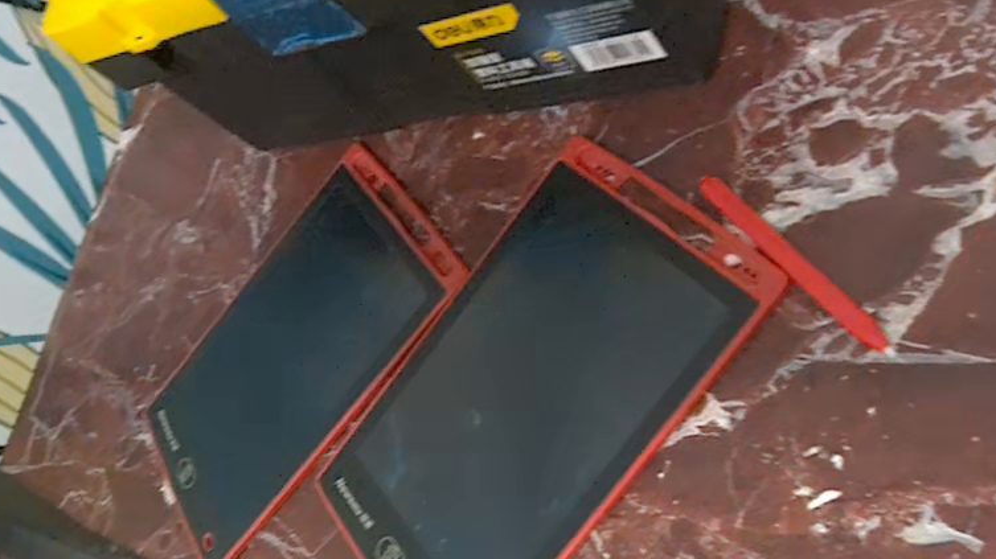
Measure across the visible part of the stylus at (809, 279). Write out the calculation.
Actual size ≈ 10.9 cm
Edge pixels: (703, 183), (888, 351)
Apparent size = √((888 - 703)² + (351 - 183)²) = 250 px
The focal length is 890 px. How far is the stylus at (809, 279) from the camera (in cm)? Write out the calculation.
Depth = focal length · actual size / apparent size = 890 · 10.9 / 250 = 38.8 cm
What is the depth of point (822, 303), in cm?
35.6
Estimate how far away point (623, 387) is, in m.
0.395
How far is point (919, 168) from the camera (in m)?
0.354
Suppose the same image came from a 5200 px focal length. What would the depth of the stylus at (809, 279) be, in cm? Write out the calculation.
Depth = focal length · actual size / apparent size = 5200 · 10.9 / 250 = 226.7 cm
